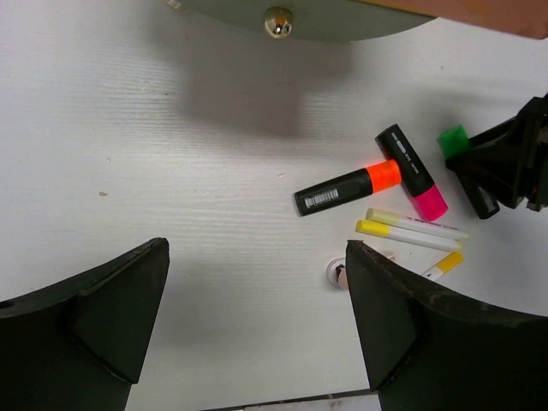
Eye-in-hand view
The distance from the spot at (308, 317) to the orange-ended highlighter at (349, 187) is 135 mm.
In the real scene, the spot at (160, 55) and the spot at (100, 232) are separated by 161 mm, point to point.
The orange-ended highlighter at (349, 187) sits 320 mm from the camera.
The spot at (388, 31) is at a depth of 261 mm.
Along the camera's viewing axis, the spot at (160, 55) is 287 mm out.
